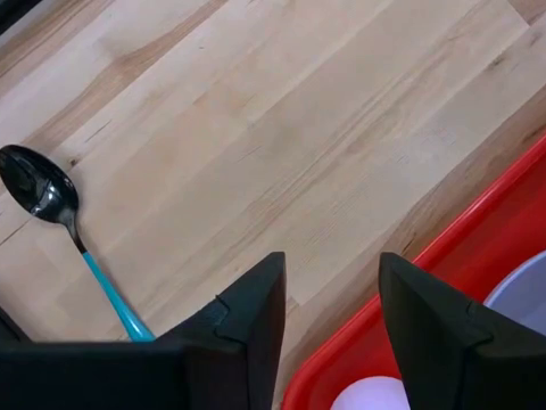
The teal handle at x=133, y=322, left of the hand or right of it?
left
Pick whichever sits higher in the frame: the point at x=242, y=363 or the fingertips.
the fingertips
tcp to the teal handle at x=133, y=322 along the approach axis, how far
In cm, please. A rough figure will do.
14 cm
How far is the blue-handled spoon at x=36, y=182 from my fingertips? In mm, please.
263 mm
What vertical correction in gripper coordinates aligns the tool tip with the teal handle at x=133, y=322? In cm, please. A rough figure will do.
13 cm down
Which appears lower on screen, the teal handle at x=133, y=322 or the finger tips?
the teal handle at x=133, y=322
